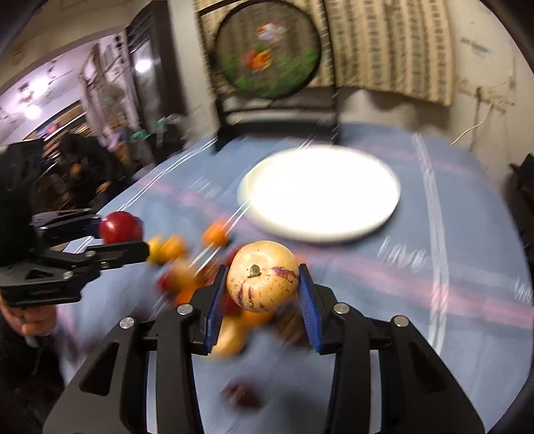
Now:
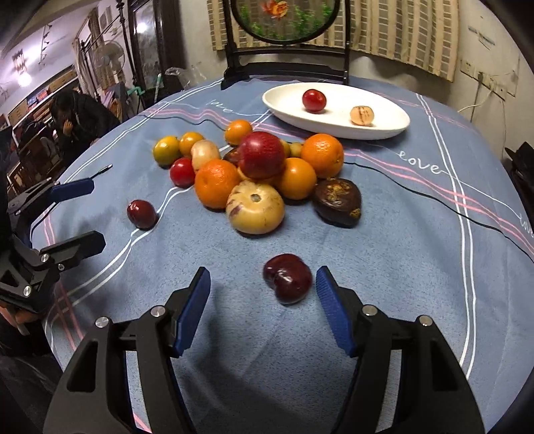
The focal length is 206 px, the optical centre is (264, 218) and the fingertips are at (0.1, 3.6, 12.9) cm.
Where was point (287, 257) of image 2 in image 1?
[244, 379]
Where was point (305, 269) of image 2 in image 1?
[256, 392]
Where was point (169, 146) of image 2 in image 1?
[155, 252]
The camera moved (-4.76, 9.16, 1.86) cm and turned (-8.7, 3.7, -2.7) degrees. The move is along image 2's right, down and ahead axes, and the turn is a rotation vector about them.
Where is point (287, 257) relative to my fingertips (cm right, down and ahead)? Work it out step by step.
In image 1: (244, 379)
Lens distortion: too large to triangulate
Depth: about 12.8 cm
Right of the camera = (x - centre x) * depth / focal length = (287 - 264) * 12.8 / 206 = 1.4 cm
Down from the camera = (y - centre y) * depth / focal length = (257 - 218) * 12.8 / 206 = 2.4 cm
From the fingertips = (right, down, depth) - fingertips = (1.4, 2.4, 12.8) - (0.1, 3.6, 12.9) = (1.3, -1.2, -0.1) cm
If I closed now, would that point be between the fingertips? maybe
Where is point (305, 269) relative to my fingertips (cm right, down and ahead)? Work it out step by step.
In image 1: (256, 392)
Lens distortion: too large to triangulate
Depth: about 12.2 cm
Right of the camera: about 2.5 cm
Down from the camera: about 3.2 cm
From the fingertips = (right, down, depth) - fingertips = (2.5, 3.2, 12.2) - (0.1, 3.6, 12.9) = (2.4, -0.4, -0.7) cm
If I closed now, would that point be between the fingertips? maybe
